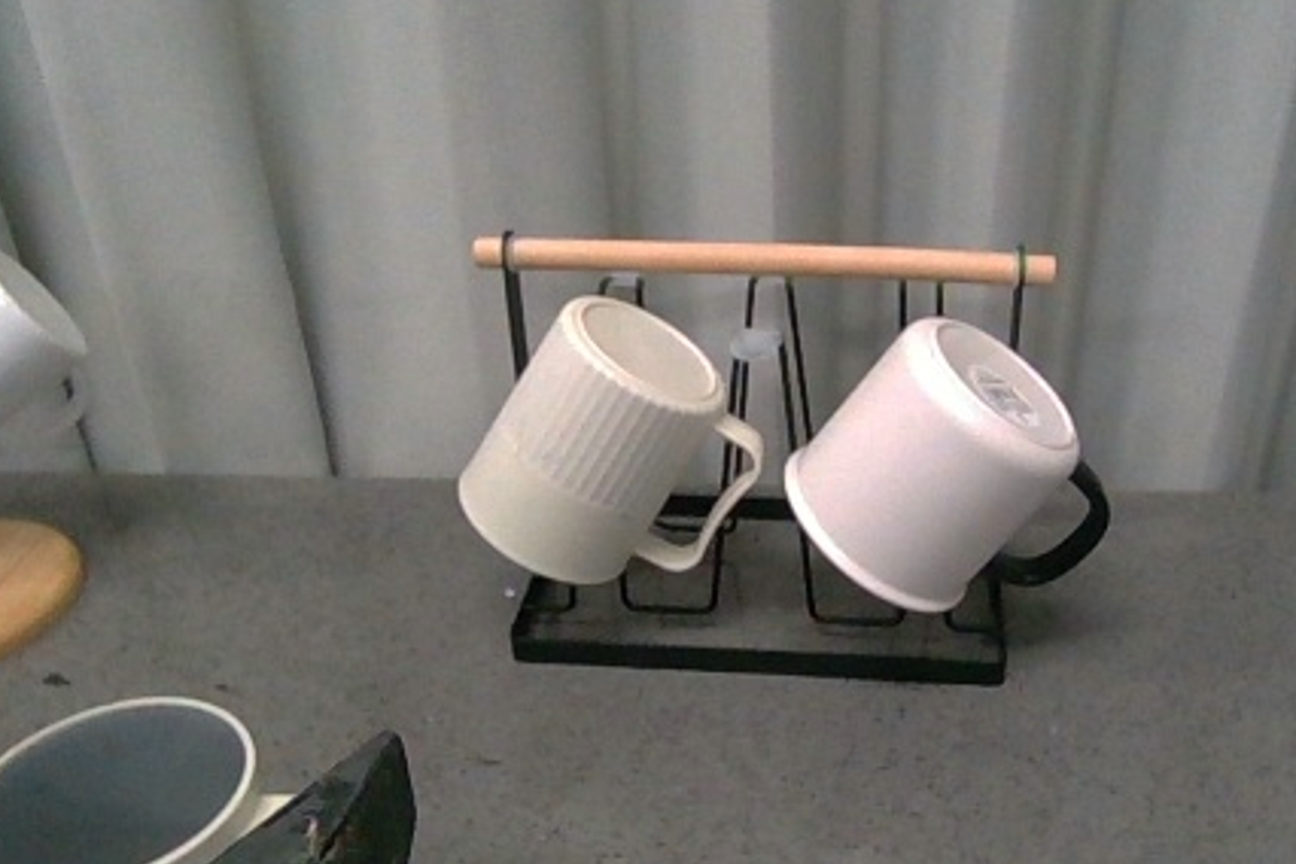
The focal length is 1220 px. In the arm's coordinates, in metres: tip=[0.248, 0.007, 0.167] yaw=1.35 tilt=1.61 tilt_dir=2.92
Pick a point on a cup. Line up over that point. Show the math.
Cup: pixel (613, 409)
Where the gripper would land: below the picture
Gap right in the picture ≈ -0.079 m
Gap up in the picture ≈ 0.348 m
Picture right, in the arm's axes = (cos(yaw), sin(yaw)) = (cos(1.35), sin(1.35)) = (0.219, 0.976)
Picture up, in the arm's axes = (-sin(yaw), cos(yaw)) = (-0.976, 0.219)
Move = gap right × picture right + gap up × picture up = -0.079 × (0.219, 0.976) + 0.348 × (-0.976, 0.219) = (-0.357, -0.001) m
Goal = tip + move = (0.248, 0.007) + (-0.357, -0.001) = (-0.109, 0.006) m
Distance to move = √((-0.357)² + (-0.001)²) = 0.357 m
Lined up before moving (within 0.02 m)? 0.357 ≥ 0.02, so no
